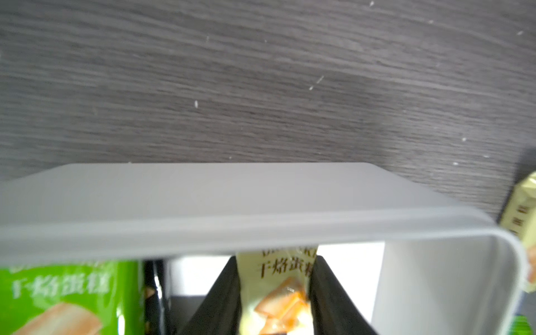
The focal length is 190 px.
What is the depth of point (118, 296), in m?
0.067
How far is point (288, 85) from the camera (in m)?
0.088
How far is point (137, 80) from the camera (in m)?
0.080
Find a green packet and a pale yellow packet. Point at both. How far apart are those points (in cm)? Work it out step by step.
Green packet: at (81, 298), depth ≈ 6.3 cm
Pale yellow packet: at (274, 271), depth ≈ 7.3 cm
Difference across the image ≈ 6.6 cm
Depth difference = 7.3 − 6.3 = 1.0 cm
Distance = √(difference across the image² + depth difference²) = √(6.6² + 1.0²) = 6.7 cm
